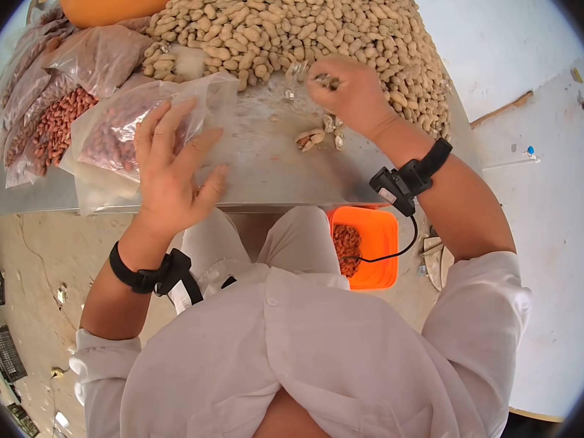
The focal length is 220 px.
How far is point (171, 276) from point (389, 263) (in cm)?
82.4

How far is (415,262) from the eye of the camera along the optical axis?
1285 millimetres

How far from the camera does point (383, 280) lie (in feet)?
2.881

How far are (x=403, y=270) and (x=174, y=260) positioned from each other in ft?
4.367

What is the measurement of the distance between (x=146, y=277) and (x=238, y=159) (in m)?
0.186

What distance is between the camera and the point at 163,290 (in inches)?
10.69

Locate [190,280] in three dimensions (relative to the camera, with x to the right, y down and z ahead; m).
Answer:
(-0.227, 0.140, 0.452)

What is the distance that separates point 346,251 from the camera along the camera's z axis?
1060 mm

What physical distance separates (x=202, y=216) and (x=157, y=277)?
98 millimetres

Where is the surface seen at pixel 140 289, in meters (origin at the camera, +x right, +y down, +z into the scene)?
(-0.182, 0.085, 0.215)

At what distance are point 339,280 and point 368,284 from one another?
526 millimetres

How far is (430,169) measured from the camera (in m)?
0.203

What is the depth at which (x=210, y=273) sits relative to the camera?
457 mm

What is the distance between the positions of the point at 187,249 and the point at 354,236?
826mm

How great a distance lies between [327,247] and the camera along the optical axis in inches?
22.10

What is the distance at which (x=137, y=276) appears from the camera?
0.208m

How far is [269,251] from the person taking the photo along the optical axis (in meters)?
0.603

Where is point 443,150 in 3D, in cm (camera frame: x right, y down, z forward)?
(17.2, -7.7, 20.1)
